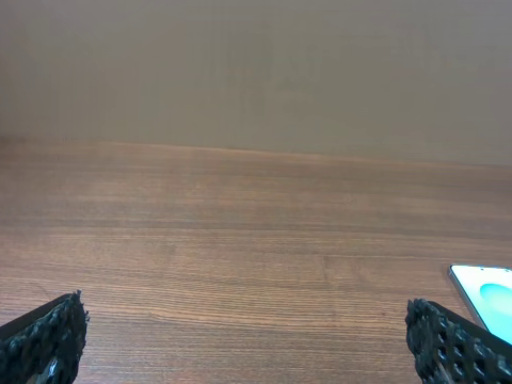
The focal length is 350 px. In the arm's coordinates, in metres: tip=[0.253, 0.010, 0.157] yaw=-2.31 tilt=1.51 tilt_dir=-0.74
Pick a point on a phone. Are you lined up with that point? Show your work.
Phone: at (506, 307)
Where the gripper would land, going straight down: below the image
Gap right in the image ≈ 0.247 m
Gap up in the image ≈ 0.162 m
Image right, in the arm's axes = (cos(yaw), sin(yaw)) = (cos(-2.31), sin(-2.31)) = (-0.674, -0.739)
Image up, in the arm's axes = (-sin(yaw), cos(yaw)) = (0.739, -0.674)
Move = gap right · image right + gap up · image up = 0.247 · (-0.674, -0.739) + 0.162 · (0.739, -0.674) = (-0.047, -0.292) m
Target = tip + move = (0.253, 0.010) + (-0.047, -0.292) = (0.206, -0.282) m
Distance to move = √((-0.047)² + (-0.292)²) = 0.296 m
Lined up (within 0.02 m)? 0.296 ≥ 0.02, so no
